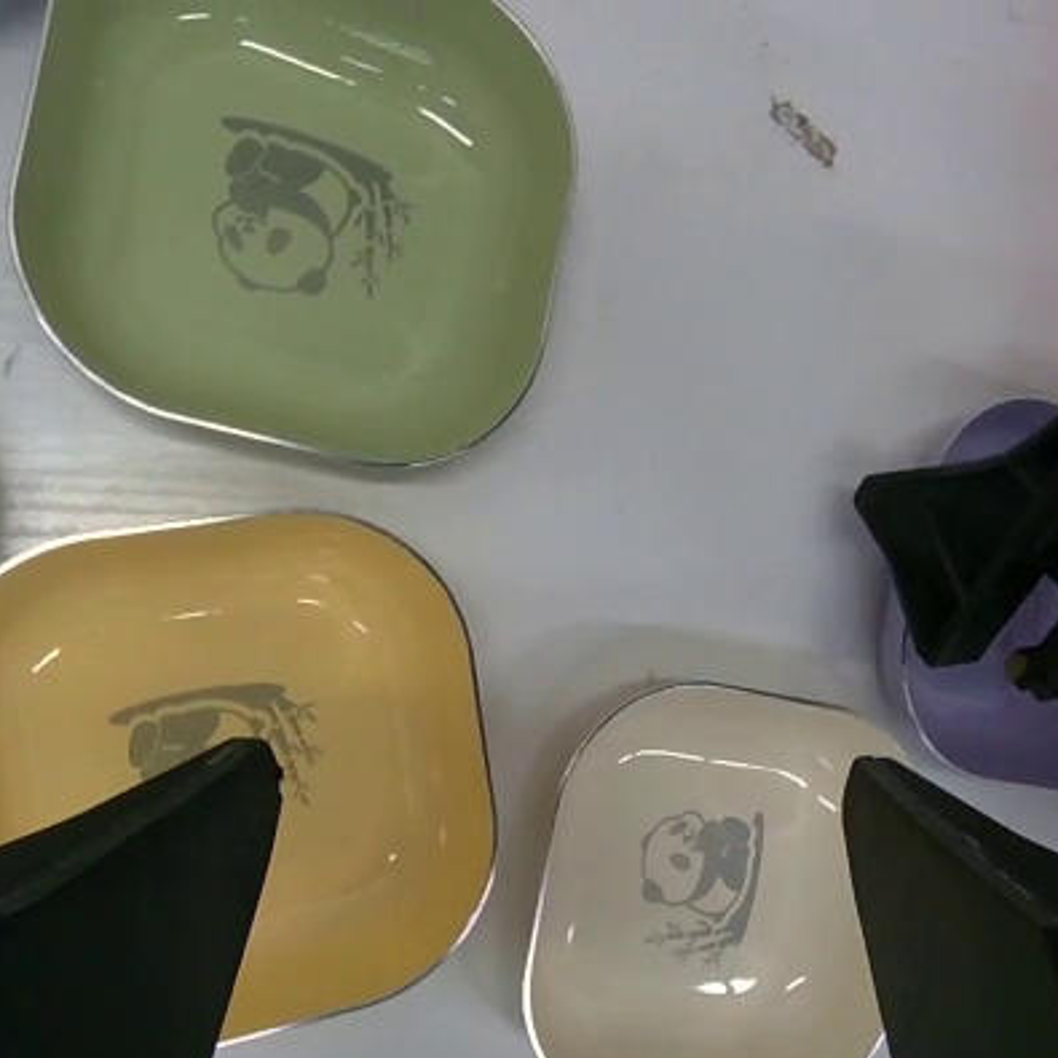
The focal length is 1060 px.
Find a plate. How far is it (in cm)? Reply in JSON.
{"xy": [290, 212], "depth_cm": 31.4}
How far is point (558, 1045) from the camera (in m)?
0.356
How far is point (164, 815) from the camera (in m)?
0.114
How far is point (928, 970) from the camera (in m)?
0.111
